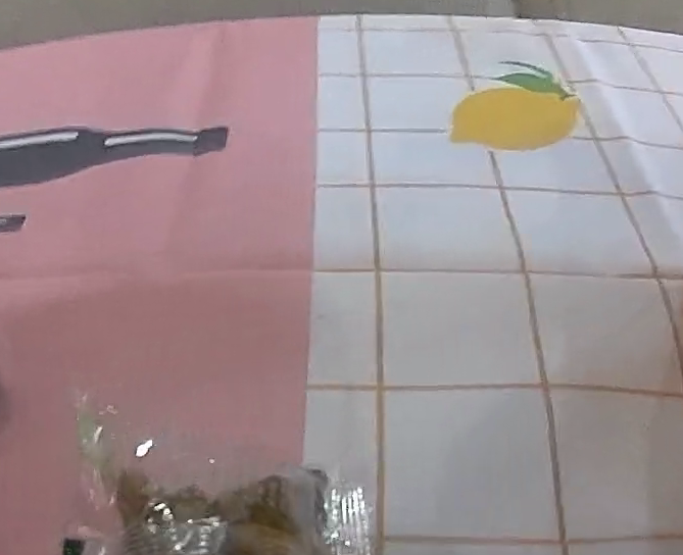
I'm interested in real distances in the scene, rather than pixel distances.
Input: Can you estimate how far the spot at <198, 425> is from the spot at <239, 384>?
Output: 1.8 cm
Input: Can you estimate how far the spot at <233, 341> is from the spot at <393, 265>?
Output: 6.1 cm
Input: Can you estimate how far the spot at <43, 191> is from the spot at <446, 52>?
Output: 20.4 cm
